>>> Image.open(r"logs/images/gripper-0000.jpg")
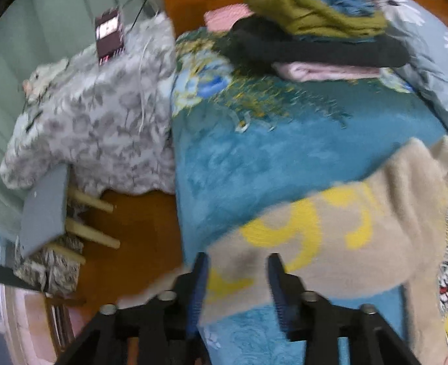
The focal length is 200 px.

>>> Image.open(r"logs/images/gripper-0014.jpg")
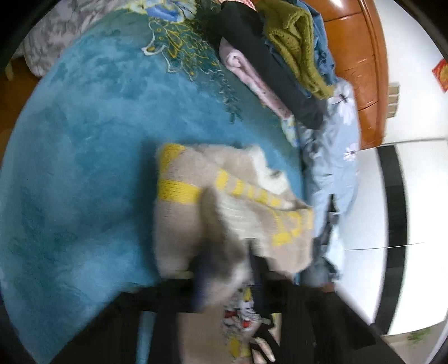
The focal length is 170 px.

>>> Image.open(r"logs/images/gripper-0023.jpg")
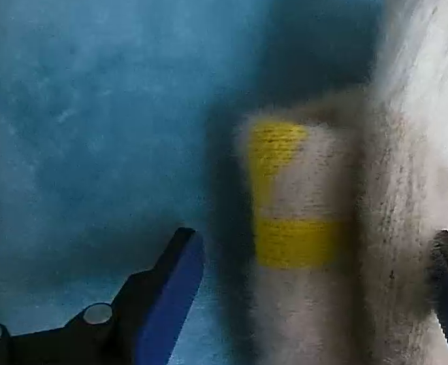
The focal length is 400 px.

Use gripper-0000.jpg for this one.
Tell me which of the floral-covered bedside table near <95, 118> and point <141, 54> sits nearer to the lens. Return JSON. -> {"estimate": "point <141, 54>"}
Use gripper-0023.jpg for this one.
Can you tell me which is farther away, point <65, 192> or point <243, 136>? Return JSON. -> {"estimate": "point <243, 136>"}
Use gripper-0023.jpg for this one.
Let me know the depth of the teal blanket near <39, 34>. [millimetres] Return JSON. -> {"estimate_mm": 115}
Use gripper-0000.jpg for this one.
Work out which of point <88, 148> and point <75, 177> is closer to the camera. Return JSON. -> {"estimate": "point <88, 148>"}
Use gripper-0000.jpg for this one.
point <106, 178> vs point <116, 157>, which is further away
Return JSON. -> {"estimate": "point <106, 178>"}
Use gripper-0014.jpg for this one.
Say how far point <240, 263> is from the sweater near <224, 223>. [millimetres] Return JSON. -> {"estimate_mm": 30}
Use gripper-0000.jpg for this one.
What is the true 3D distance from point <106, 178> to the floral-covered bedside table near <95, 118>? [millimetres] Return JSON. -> {"estimate_mm": 284}
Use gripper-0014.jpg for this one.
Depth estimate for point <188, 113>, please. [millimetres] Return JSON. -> {"estimate_mm": 184}
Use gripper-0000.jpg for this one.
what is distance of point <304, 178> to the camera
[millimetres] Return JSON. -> {"estimate_mm": 258}
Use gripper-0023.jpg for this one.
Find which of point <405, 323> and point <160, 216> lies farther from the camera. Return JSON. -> {"estimate": "point <160, 216>"}
